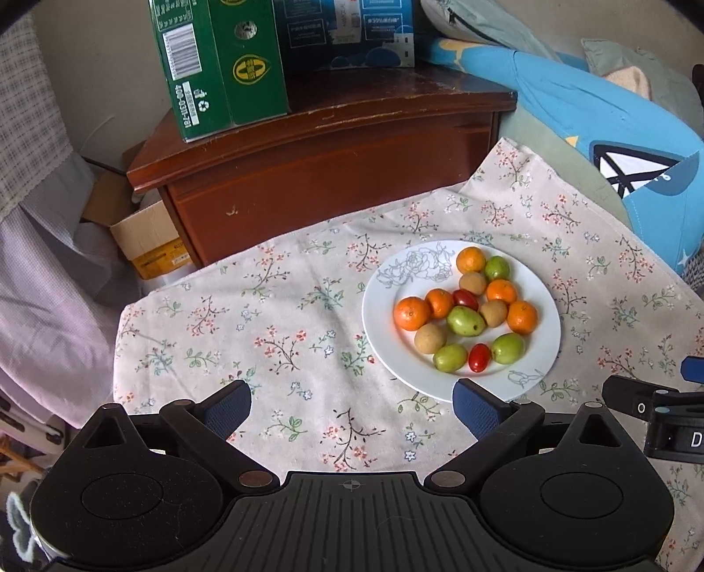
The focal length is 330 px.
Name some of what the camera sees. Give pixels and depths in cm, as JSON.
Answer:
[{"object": "floral tablecloth", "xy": [273, 308], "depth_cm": 35.2}, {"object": "largest", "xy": [411, 313], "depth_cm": 29.6}, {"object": "green milk carton box", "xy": [219, 66], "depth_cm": 23.1}, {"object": "dark wooden cabinet", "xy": [334, 162], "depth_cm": 36.5}, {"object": "blue carton box", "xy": [347, 31], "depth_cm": 41.8}]

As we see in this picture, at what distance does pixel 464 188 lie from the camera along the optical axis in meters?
0.46

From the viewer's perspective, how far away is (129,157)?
1.889 ft

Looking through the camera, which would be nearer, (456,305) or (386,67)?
(456,305)

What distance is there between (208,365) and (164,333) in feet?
0.28

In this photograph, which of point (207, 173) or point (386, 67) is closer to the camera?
point (207, 173)

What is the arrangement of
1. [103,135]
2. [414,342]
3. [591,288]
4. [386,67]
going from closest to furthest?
[414,342], [591,288], [386,67], [103,135]

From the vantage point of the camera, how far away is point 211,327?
345 millimetres

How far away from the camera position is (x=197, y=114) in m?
0.26

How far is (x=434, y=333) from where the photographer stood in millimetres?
283

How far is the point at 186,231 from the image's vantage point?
1.196ft

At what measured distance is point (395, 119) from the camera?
0.33 meters

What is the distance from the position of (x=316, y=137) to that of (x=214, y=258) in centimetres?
19.9

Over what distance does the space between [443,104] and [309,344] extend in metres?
0.32

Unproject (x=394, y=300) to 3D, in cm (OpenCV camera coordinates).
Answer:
(4.3, -0.3, 33.7)

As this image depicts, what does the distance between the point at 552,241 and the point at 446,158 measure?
0.610ft

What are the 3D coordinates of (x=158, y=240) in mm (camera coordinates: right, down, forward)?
(-321, -105, 468)

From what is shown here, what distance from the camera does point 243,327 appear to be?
1.124 feet
